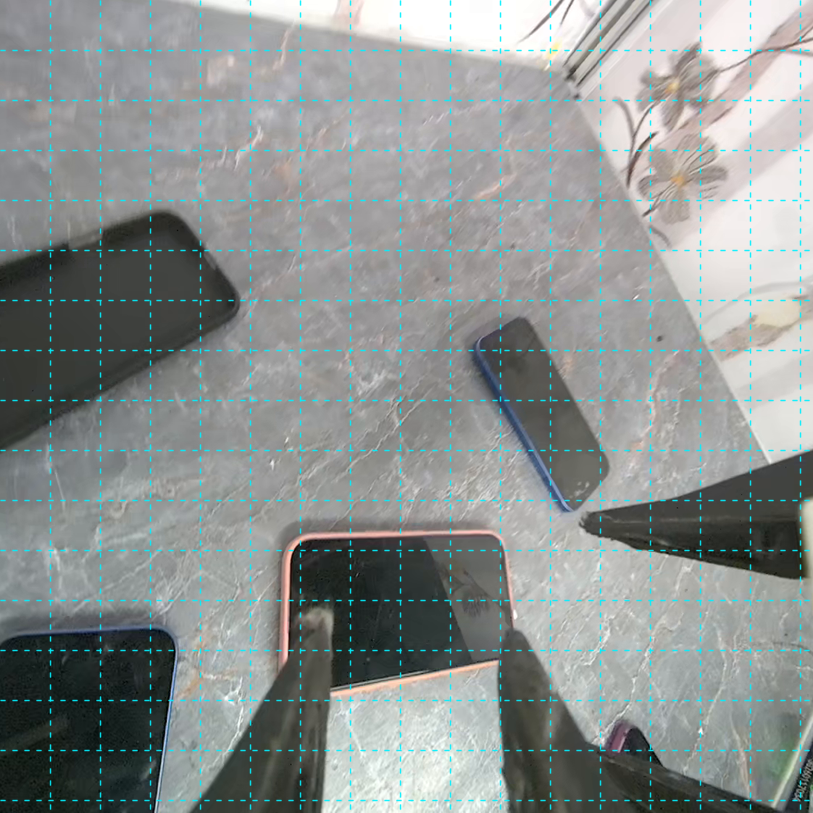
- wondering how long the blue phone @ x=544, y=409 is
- Maybe 14.5 centimeters.
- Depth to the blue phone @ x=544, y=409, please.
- 39.5 centimeters from the camera.
